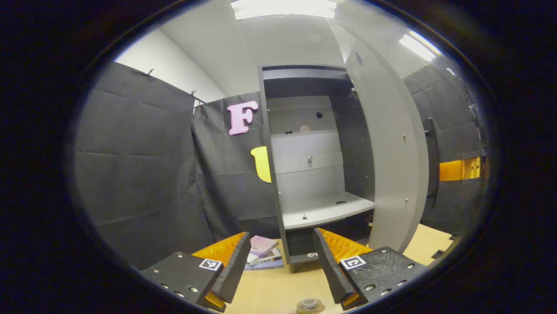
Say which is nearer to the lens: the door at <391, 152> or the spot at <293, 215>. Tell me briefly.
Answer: The door at <391, 152> is nearer the lens.
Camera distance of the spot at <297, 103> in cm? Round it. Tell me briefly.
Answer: About 37 cm from the camera.
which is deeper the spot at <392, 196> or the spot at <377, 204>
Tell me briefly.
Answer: I think the spot at <377, 204>.
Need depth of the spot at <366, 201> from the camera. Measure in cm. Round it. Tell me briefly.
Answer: 24 cm.
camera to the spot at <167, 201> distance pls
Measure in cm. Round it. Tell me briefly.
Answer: 35 cm or so.
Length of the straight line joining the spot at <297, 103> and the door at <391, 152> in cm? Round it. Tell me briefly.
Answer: Straight line: 30 cm.
